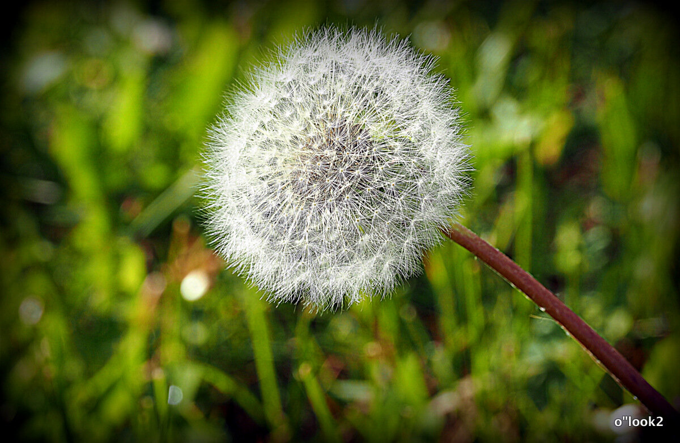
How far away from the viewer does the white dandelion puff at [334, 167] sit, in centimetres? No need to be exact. Maybe 9 centimetres.
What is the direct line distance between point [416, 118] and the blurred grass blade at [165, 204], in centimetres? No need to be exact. Roughly 9 centimetres in a straight line.
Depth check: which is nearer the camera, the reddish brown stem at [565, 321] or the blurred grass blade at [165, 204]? Looks like the reddish brown stem.
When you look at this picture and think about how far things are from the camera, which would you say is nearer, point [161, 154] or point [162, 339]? Point [162, 339], by the look of it.
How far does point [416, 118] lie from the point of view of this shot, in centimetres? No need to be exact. It's 9 centimetres away.
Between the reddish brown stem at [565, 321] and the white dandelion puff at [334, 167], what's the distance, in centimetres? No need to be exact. They're about 4 centimetres apart.
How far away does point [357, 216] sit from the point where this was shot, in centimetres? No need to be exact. Its depth is about 9 centimetres.
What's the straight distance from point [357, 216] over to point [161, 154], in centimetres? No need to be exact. Roughly 10 centimetres.
